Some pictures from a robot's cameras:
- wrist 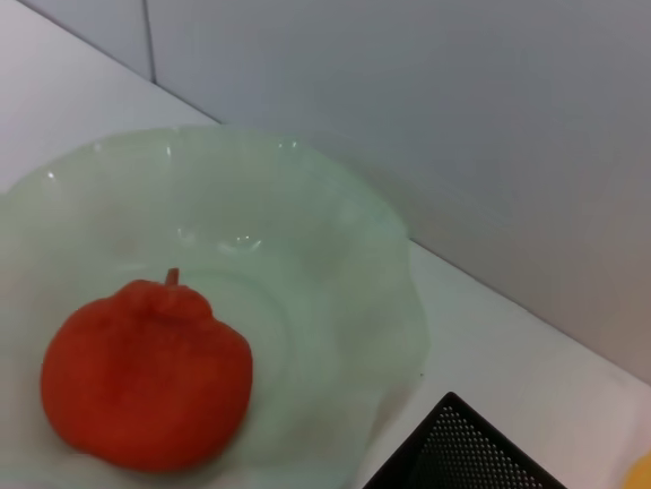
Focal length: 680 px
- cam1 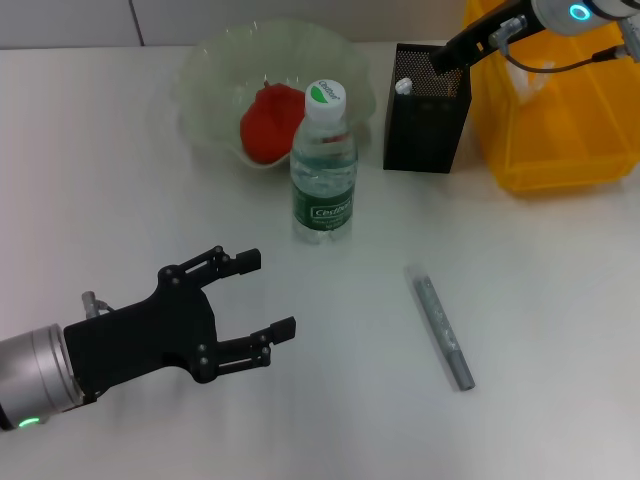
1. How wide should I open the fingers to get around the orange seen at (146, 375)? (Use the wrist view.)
around 85 mm
